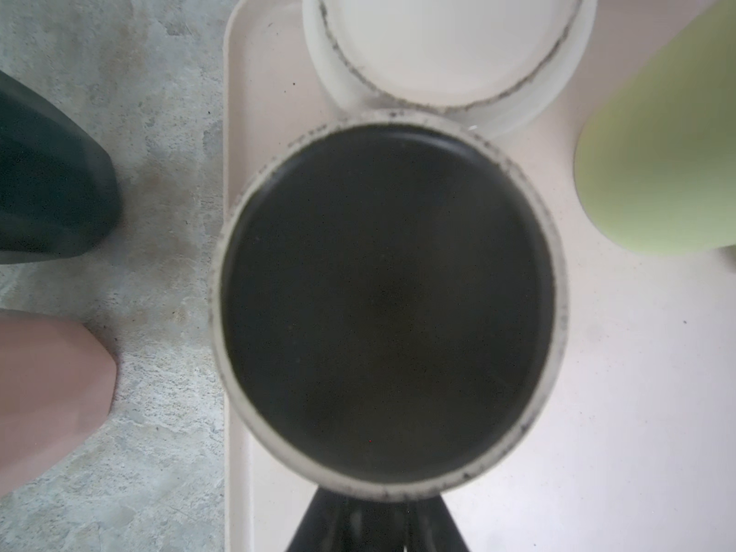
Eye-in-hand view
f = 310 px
### Please tell me the depth of the spot at pixel 616,508 as seen from the camera. I need it in cm. Just the number.
14.5

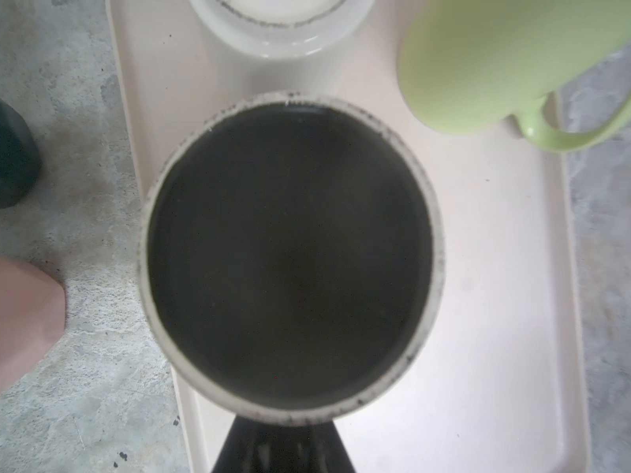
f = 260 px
### Please tell me the depth of the spot at pixel 454,35 as seen from the camera. I need it in cm. Just the number.
14.3

